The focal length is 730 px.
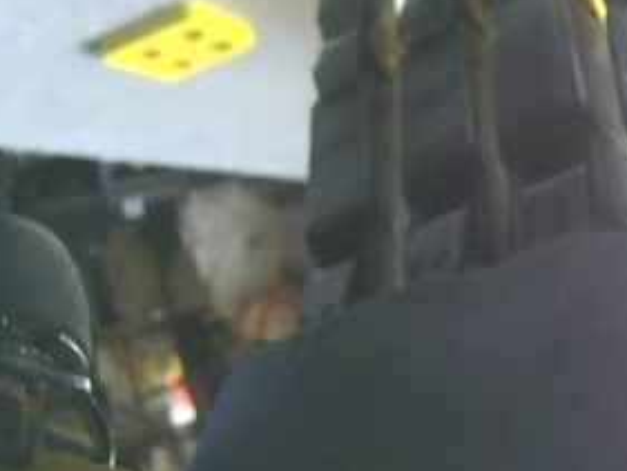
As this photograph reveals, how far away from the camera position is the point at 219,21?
0.248 m

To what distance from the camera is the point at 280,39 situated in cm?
28.6

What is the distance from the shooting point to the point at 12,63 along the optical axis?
0.251 metres

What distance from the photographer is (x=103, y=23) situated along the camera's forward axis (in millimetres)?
240

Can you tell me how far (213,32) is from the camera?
0.253 metres
